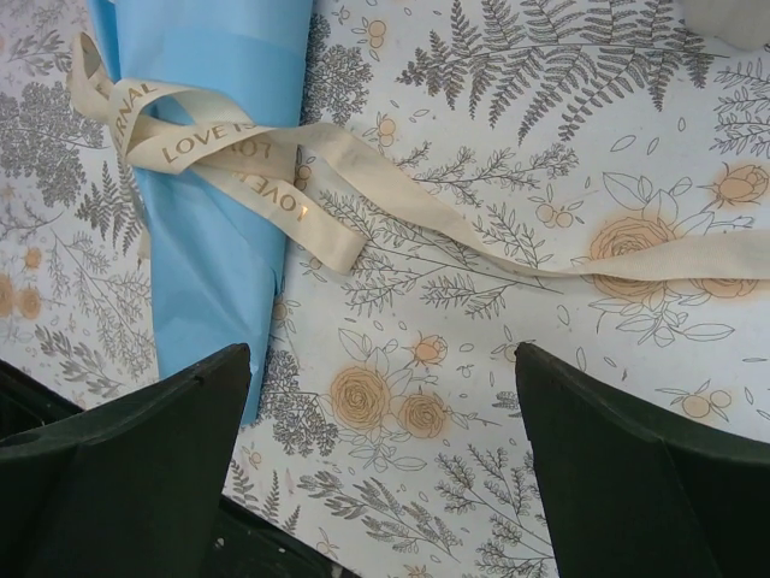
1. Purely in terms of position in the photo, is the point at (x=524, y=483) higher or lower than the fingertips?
The point at (x=524, y=483) is lower in the photo.
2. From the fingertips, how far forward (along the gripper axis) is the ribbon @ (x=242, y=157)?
About 0.139 meters along the axis.
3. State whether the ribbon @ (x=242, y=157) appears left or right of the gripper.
Easy: left.
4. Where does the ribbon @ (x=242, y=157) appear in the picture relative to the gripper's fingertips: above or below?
The ribbon @ (x=242, y=157) appears above the gripper's fingertips in the picture.
